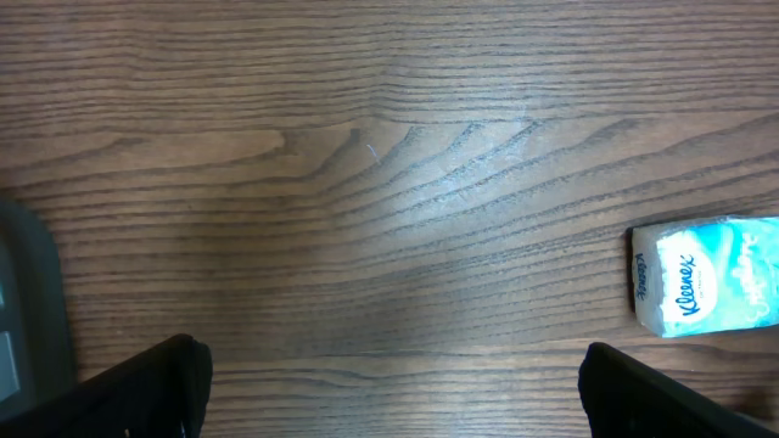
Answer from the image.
| the tissue pack L/R of the gripper | Right. |
| remaining stroke from the fingertips to the tissue pack | 3 in. |
